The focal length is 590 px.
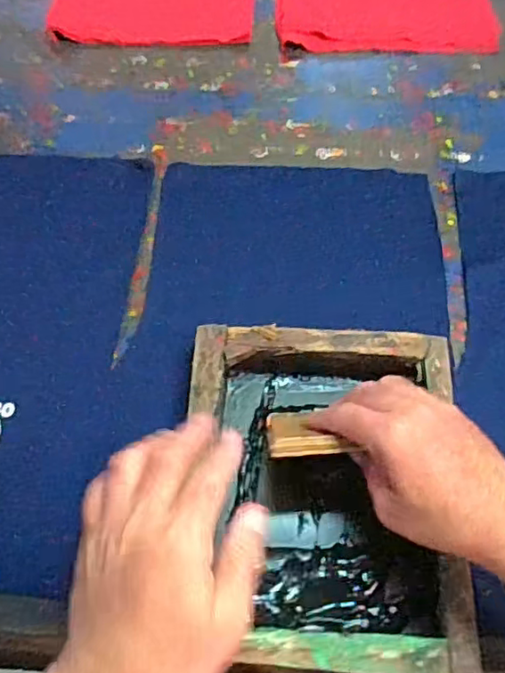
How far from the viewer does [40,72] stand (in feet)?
2.604

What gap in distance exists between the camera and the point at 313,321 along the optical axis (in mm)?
629

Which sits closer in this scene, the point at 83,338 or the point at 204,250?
the point at 83,338

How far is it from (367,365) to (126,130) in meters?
0.430

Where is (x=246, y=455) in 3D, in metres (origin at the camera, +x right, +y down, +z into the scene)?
(-0.005, 0.106, 0.537)

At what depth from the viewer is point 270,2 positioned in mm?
853

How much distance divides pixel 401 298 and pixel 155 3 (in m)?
0.597

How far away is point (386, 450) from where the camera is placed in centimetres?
39.1

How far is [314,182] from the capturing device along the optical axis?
70.1 centimetres

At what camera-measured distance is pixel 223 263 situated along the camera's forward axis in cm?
65.7

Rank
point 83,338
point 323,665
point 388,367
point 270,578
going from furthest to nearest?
point 83,338 → point 388,367 → point 270,578 → point 323,665

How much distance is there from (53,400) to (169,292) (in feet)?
0.521

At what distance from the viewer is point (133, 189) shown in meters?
0.684

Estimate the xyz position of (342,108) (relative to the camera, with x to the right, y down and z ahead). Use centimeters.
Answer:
(11.5, -29.2, 74.7)

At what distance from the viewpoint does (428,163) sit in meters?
0.693

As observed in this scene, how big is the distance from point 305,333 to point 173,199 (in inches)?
9.80

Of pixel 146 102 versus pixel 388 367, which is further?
pixel 146 102

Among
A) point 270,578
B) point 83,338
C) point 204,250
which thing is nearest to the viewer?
point 270,578

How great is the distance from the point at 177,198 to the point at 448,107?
36.4cm

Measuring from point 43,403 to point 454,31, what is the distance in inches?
28.35

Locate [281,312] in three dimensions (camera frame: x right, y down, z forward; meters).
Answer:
(0.032, -0.027, 0.636)

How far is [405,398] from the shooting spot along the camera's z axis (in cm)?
42.3
